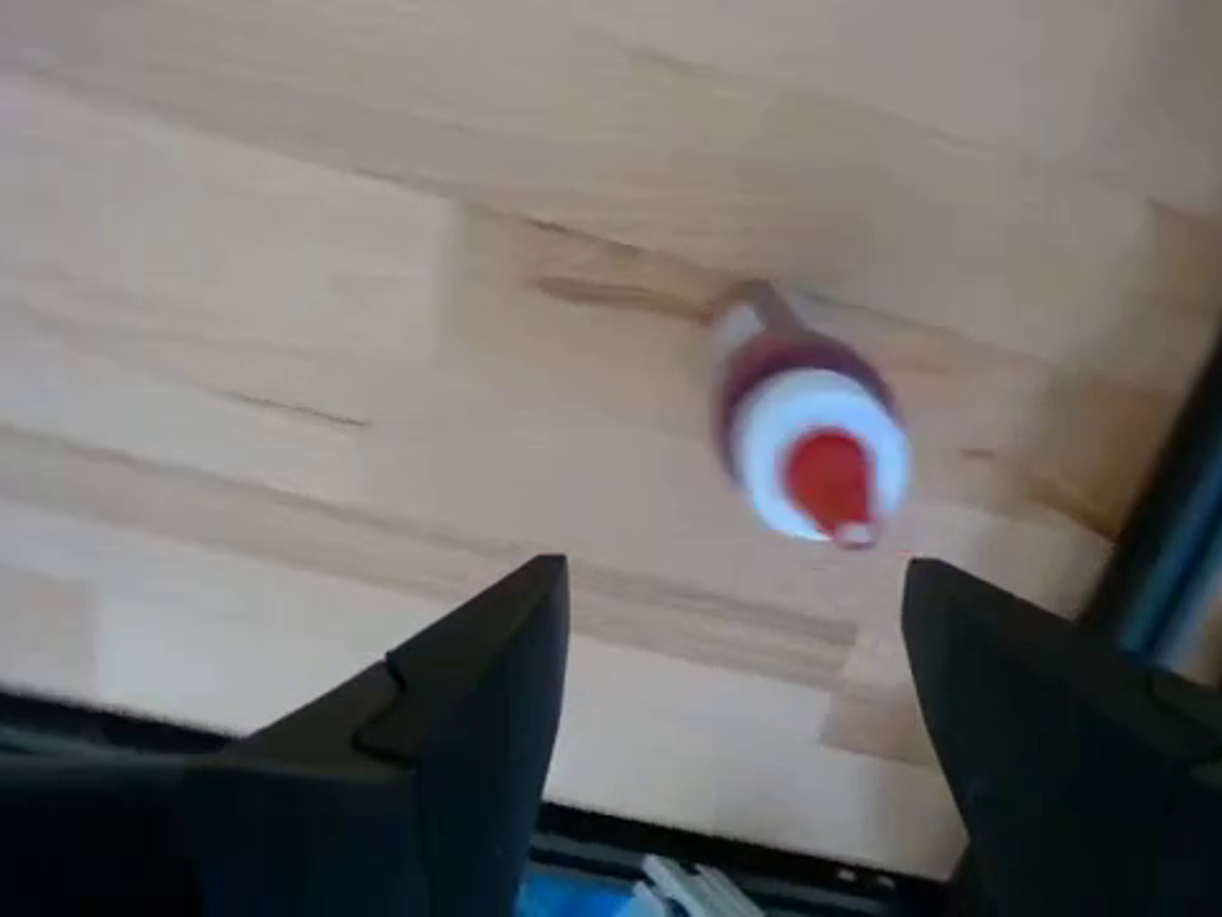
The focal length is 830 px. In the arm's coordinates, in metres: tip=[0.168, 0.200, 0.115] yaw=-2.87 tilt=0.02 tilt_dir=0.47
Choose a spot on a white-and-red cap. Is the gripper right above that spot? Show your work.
White-and-red cap: pixel (800, 439)
Going straight down, the gripper lands at: (732, 483)
Offset right in the picture ~ 0.011 m
Offset up in the picture ~ 0.009 m
Picture right, in the arm's axes = (cos(yaw), sin(yaw)) = (cos(-2.87), sin(-2.87)) = (-0.963, -0.268)
Picture up, in the arm's axes = (-sin(yaw), cos(yaw)) = (0.268, -0.963)
Move = offset right * picture right + offset up * picture up = 0.011 * (-0.963, -0.268) + 0.009 * (0.268, -0.963) = (-0.008, -0.012) m
Goal = tip + move = (0.168, 0.200) + (-0.008, -0.012) = (0.160, 0.188) m
Length of the move = sqrt((-0.008)**2 + (-0.012)**2) = 0.014 m
Lined up (within 0.02 m)? 0.014 < 0.02, so yes
